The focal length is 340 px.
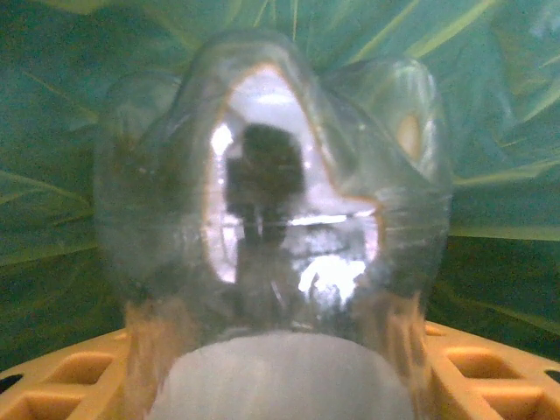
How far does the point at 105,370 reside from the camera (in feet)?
0.218

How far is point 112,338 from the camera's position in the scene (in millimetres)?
80

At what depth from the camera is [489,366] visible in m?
0.069

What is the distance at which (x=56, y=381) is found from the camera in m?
0.067

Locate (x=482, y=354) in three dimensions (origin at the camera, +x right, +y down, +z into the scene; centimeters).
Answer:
(4.2, 3.0, 6.9)

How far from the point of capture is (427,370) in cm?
6.4

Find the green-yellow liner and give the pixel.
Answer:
(490, 176)

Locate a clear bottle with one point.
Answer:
(272, 227)

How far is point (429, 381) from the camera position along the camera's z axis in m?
0.063

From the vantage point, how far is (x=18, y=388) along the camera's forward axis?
0.061 meters

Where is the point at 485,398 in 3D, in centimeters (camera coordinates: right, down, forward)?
(3.4, 3.1, 5.5)

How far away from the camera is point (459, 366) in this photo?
0.229ft
